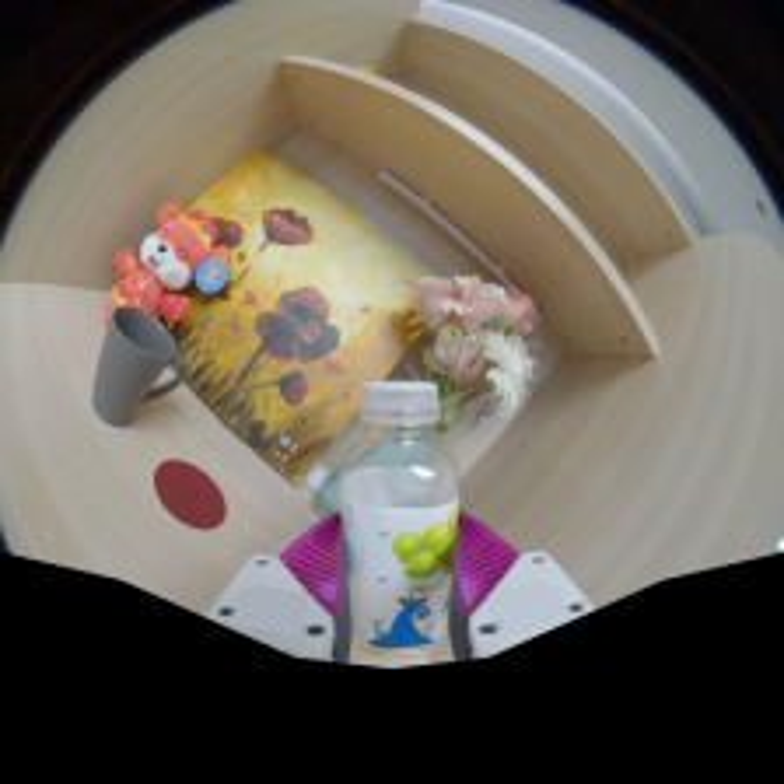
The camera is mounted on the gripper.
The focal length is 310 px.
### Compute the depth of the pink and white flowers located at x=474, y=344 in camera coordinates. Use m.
Approx. 0.380 metres

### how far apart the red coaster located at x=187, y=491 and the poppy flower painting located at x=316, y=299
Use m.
Approx. 0.327 metres

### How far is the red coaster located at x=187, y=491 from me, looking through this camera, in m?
Approx. 0.250 metres

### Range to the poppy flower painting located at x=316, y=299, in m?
Approx. 0.445 metres

